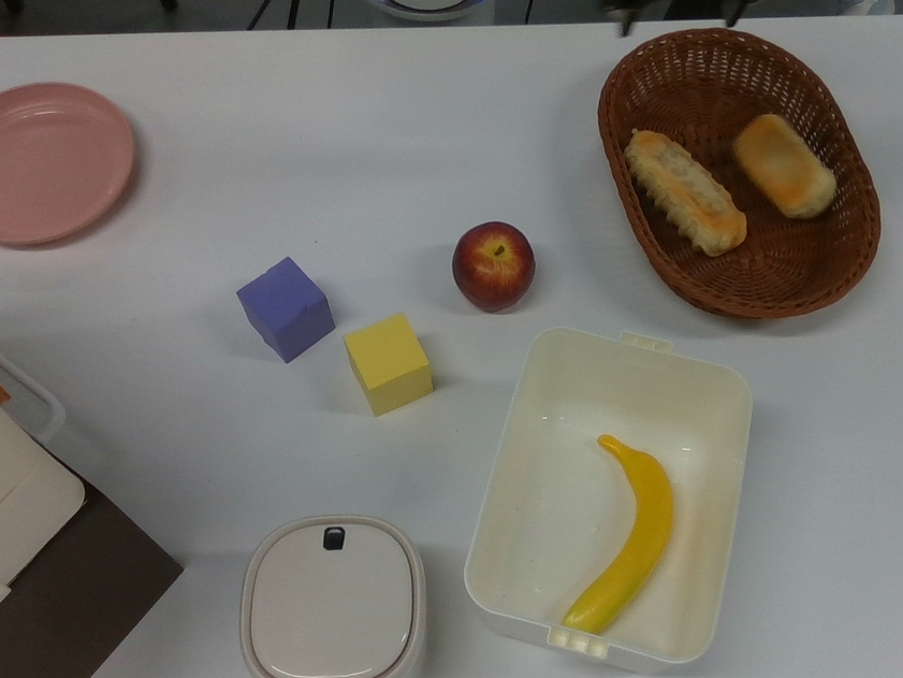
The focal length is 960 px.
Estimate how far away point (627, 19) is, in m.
0.698
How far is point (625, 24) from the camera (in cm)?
70.4
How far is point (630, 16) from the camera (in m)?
0.694
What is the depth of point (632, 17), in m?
0.696
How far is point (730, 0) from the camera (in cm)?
71.1
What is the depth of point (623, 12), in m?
0.696
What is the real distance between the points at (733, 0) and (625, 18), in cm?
8.1
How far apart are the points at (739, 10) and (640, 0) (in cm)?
8.4
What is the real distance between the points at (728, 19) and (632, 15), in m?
0.081
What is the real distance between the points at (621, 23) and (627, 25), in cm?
0.6
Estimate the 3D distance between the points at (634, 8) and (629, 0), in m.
0.009
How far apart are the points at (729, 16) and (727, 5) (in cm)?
0.9
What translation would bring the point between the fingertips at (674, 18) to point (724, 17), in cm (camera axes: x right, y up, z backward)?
3.8, 0.1, -0.1
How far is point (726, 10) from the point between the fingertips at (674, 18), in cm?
3.9
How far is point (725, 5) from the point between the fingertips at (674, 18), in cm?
3.9
